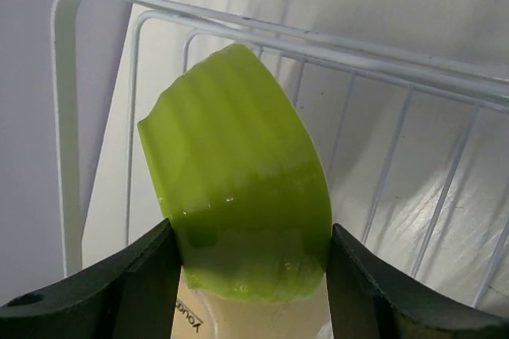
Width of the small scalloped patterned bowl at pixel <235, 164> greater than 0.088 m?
No
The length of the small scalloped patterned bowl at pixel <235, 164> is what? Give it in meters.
0.093 m
